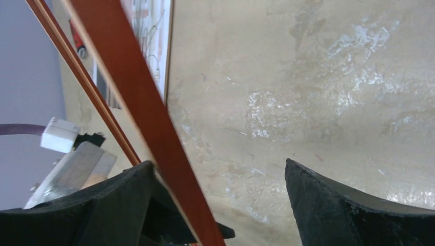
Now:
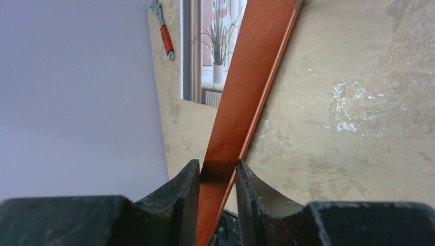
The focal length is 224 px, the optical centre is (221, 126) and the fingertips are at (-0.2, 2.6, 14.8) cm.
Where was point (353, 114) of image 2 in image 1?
[266, 121]
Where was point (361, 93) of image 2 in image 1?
[272, 102]
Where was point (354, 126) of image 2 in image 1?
[266, 132]
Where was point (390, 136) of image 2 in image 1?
[294, 141]
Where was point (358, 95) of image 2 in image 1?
[269, 104]
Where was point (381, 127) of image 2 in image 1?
[288, 134]
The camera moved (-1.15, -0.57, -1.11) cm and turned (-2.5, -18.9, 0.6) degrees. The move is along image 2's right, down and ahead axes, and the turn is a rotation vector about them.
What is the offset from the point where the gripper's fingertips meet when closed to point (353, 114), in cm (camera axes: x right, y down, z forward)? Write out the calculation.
Same point in image 1: (266, 121)
Lens distortion: small
With the camera's turn undone = (266, 121) rotated by (2.5, 18.9, -0.6) degrees = (352, 109)
Parallax in y = 109 - 114 = -5 px, too small to triangulate
Depth ≈ 32.4 cm
Right of the camera ≈ 19.4 cm
Down from the camera ≈ -1.8 cm
From the fingertips = (right, down, depth) - fingertips = (19.4, -1.8, 32.4) - (-0.2, 2.6, 14.8) = (19.6, -4.4, 17.6) cm
Would closing now pinch that exact spot? no
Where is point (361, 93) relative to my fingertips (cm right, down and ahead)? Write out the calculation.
Same point in image 1: (272, 102)
Lens distortion: small
With the camera's turn undone = (272, 102) rotated by (2.5, 18.9, -0.6) degrees = (360, 87)
Parallax in y = 87 - 93 = -6 px, too small to triangulate
Depth ≈ 31.2 cm
Right of the camera ≈ 19.7 cm
Down from the camera ≈ -4.6 cm
From the fingertips = (right, down, depth) - fingertips = (19.7, -4.6, 31.2) - (-0.2, 2.6, 14.8) = (19.9, -7.2, 16.4) cm
Would closing now pinch that exact spot? no
